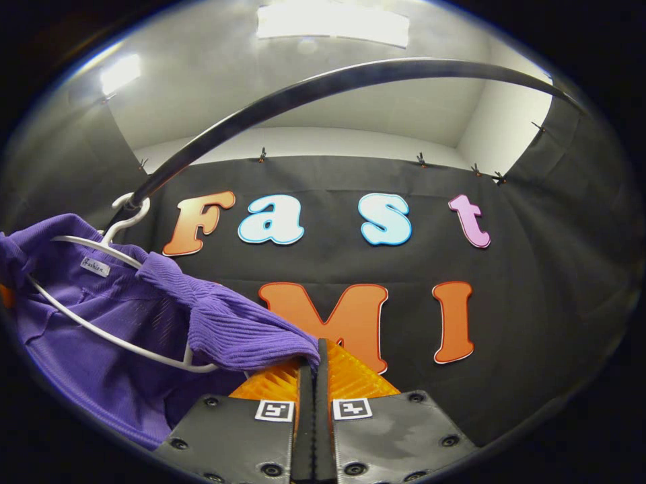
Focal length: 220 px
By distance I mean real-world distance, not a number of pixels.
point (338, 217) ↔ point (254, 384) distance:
412 millimeters
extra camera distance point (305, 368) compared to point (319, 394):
24 millimeters
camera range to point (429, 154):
883 millimeters
